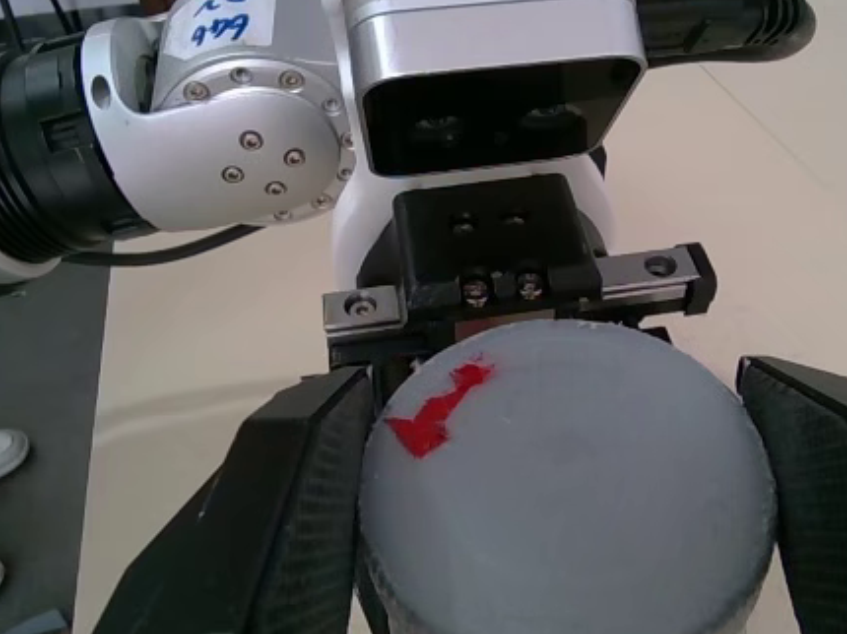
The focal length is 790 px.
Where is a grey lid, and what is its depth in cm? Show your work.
Pixel: (582, 528)
Edge pixels: (365, 482), (772, 512)
Size in the image = √((772 − 365)² + (512 − 482)²) = 408 px
Actual size ≈ 4.6 cm
Distance from the camera = focal length × actual size ÷ size in the image = 790 × 4.6 ÷ 408 = 8.9 cm
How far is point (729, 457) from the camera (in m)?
0.088
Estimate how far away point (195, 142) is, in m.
0.198
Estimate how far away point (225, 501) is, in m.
0.068
